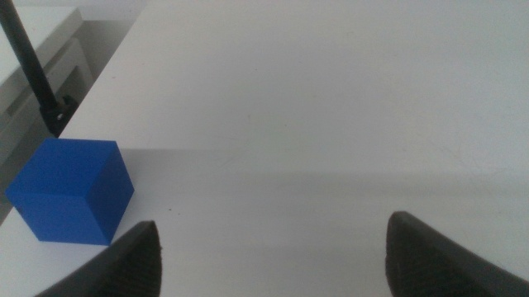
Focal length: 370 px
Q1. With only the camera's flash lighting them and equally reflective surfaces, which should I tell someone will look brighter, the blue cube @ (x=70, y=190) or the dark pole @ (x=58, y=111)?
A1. The blue cube

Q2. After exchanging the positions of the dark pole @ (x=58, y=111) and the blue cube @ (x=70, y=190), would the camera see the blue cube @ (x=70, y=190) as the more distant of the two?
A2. Yes

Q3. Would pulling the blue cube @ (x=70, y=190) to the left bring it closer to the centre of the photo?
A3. No

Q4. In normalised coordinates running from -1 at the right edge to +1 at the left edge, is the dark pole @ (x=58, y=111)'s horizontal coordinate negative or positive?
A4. Positive

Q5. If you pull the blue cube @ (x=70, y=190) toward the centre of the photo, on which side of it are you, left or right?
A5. Right

